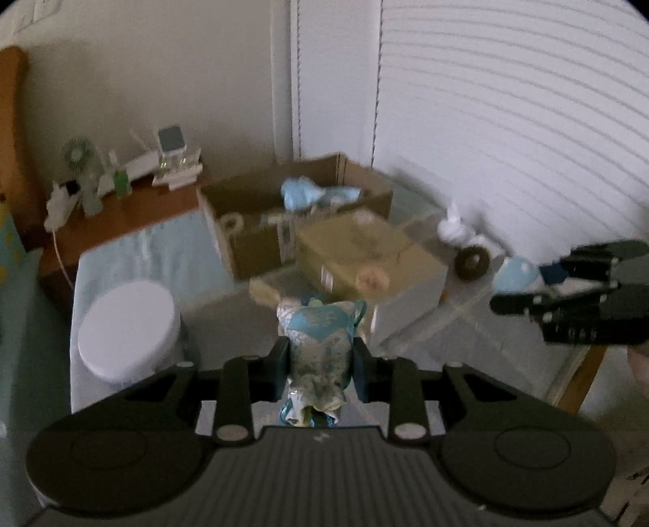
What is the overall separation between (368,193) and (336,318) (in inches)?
12.70

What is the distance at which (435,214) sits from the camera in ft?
1.463

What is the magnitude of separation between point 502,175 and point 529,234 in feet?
0.303

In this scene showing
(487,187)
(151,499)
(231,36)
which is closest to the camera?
(151,499)

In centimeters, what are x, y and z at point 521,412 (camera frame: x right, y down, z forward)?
(5.1, 3.5, 5.8)

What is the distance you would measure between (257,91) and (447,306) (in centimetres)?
90.8

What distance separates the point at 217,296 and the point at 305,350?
0.732 ft

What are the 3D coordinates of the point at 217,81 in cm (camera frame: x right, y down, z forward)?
(-32.6, -60.1, 76.9)

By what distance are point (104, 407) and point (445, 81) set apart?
0.525 meters

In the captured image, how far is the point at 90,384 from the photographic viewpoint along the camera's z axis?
22.6 centimetres

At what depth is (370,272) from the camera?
262 mm

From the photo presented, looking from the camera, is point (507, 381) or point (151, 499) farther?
point (507, 381)

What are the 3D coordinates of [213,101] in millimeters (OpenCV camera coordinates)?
(-343, -544, 803)

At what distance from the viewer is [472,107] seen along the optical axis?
357 mm

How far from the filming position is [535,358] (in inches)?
9.85

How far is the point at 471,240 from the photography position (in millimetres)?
358

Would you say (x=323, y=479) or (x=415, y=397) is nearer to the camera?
(x=323, y=479)

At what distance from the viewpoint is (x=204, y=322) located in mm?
296

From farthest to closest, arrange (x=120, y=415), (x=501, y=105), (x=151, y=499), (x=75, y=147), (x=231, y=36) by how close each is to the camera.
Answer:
1. (x=231, y=36)
2. (x=75, y=147)
3. (x=501, y=105)
4. (x=120, y=415)
5. (x=151, y=499)

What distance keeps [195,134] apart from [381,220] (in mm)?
795

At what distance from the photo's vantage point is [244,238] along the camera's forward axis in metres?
0.303

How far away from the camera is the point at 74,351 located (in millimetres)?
252

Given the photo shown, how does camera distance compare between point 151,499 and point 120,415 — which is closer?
point 151,499
